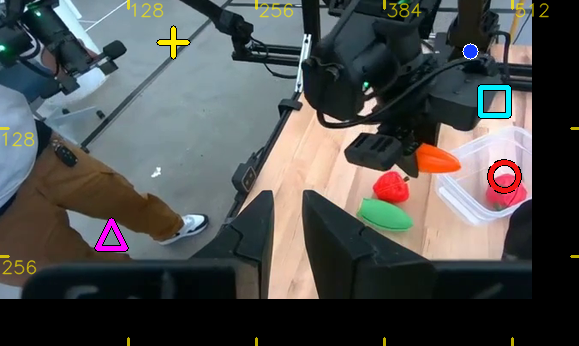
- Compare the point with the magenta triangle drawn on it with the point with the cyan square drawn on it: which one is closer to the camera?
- the point with the cyan square drawn on it
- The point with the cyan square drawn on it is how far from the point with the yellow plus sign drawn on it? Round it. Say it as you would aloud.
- ten feet
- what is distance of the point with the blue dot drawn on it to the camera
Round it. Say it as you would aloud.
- two feet
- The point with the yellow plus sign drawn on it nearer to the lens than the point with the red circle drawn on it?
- nope
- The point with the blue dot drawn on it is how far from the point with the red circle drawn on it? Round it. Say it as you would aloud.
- one foot
